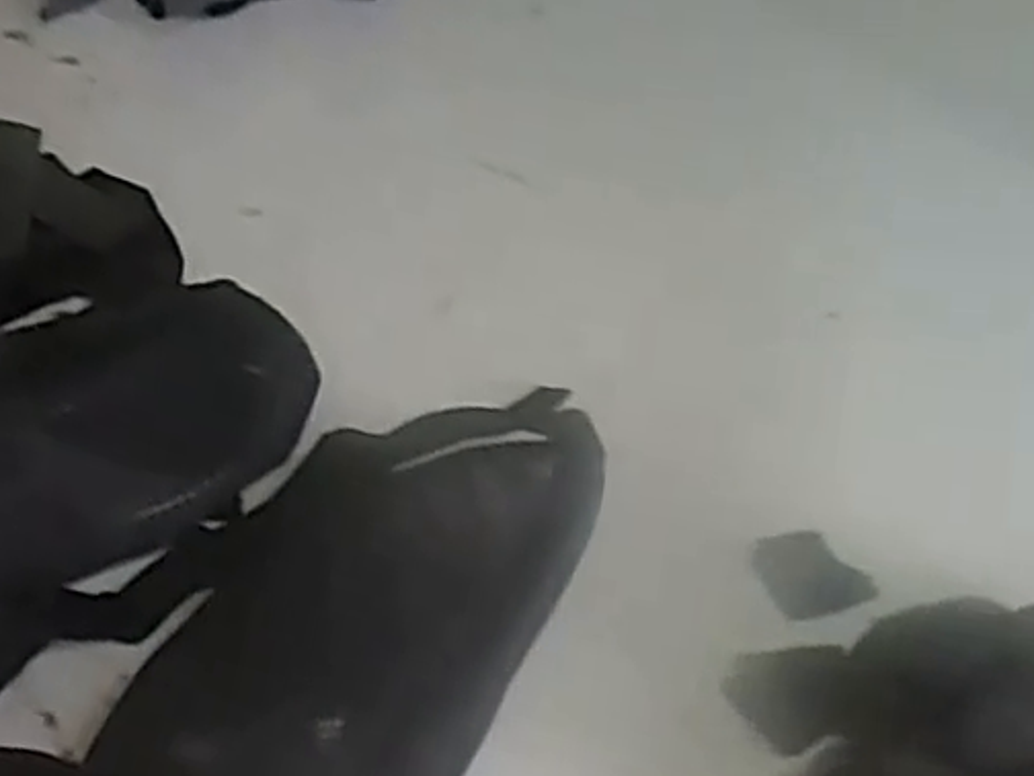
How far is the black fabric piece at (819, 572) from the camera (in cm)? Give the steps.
Edges: (757, 578), (872, 578)
Actual span ≈ 5.6 cm
Apparent span = 872 − 757 = 115 px
Focal length ≈ 1350 px
Distance = focal length × actual span / apparent span = 1350 × 5.6 / 115 = 65.7 cm
